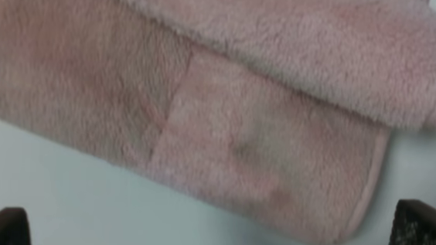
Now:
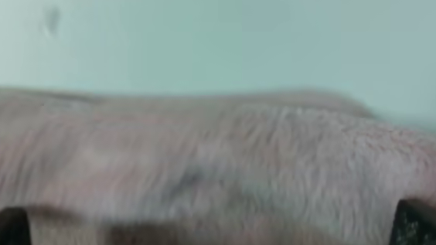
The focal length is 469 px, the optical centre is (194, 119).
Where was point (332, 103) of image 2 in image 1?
out of view
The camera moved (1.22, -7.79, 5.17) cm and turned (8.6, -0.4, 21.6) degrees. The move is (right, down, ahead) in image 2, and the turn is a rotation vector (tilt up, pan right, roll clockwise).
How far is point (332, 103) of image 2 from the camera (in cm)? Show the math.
In image 1: out of view, so can't triangulate
Estimated depth ≈ 16.7 cm
